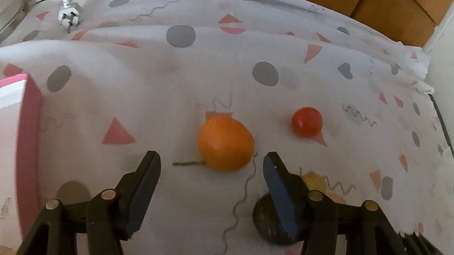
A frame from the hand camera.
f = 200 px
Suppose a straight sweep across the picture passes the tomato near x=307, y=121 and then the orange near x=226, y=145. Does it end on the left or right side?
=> Left.
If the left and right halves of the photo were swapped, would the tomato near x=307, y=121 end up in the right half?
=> No.
